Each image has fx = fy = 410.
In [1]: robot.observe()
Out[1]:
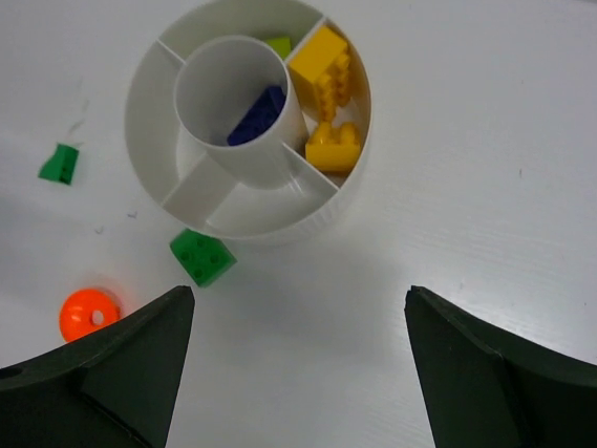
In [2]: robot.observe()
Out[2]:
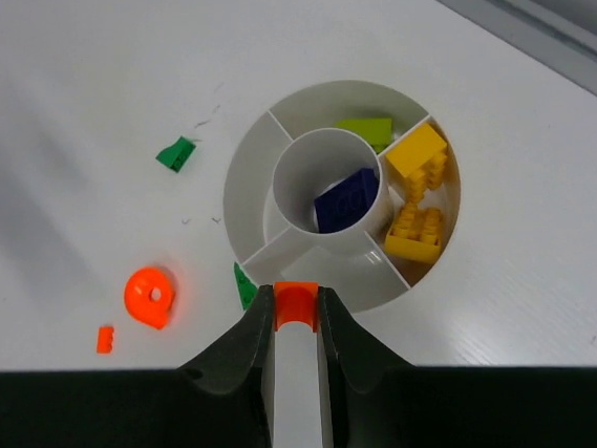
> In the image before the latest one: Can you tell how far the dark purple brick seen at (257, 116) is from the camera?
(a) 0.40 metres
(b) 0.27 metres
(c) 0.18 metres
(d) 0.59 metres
b
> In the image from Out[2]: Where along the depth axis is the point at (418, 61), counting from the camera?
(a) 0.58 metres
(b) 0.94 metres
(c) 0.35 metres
c
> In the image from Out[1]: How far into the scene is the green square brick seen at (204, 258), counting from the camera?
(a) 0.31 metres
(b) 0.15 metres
a
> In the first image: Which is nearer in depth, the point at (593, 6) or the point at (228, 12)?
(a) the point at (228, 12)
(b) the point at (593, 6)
a
